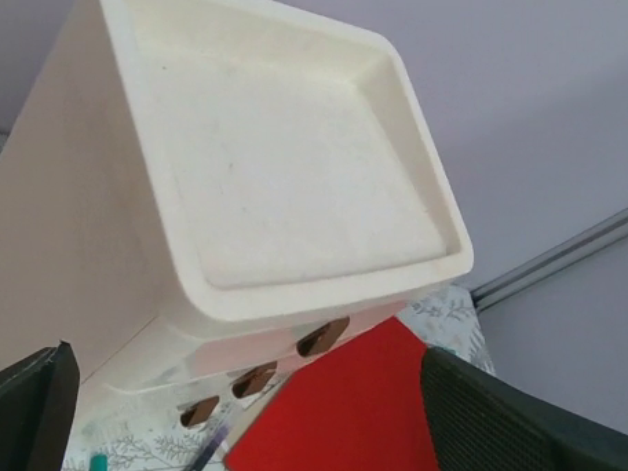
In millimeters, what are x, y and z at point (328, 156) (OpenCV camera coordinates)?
(8, -53, 407)

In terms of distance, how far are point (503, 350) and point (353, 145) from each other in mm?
636

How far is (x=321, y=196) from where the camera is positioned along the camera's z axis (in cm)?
37.9

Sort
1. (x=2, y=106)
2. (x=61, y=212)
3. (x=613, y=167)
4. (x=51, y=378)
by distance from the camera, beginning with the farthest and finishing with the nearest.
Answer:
1. (x=613, y=167)
2. (x=2, y=106)
3. (x=61, y=212)
4. (x=51, y=378)

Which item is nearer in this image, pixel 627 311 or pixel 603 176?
pixel 603 176

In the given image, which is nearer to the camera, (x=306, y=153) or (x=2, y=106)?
(x=306, y=153)

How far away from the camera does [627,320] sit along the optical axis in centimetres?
84.0

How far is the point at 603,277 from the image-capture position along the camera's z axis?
0.878 m

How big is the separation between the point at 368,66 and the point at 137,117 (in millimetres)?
263

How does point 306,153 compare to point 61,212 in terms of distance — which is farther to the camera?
point 306,153

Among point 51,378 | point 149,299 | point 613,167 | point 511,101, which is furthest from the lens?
point 613,167

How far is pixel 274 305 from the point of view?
0.936ft

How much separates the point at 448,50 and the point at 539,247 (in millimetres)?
440

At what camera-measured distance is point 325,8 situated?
50.3 centimetres

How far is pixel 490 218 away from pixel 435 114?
0.780ft

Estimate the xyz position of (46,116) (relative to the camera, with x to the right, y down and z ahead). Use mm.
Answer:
(-153, -68, 329)

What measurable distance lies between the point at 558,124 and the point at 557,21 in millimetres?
148

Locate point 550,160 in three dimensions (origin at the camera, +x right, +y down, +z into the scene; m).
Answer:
(0.275, -0.087, 0.736)

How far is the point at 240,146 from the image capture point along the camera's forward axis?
0.349 m

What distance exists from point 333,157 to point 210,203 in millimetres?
128

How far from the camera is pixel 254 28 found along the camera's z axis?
0.386 metres

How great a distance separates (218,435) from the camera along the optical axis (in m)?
0.510

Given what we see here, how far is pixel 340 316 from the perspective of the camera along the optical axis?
1.143ft
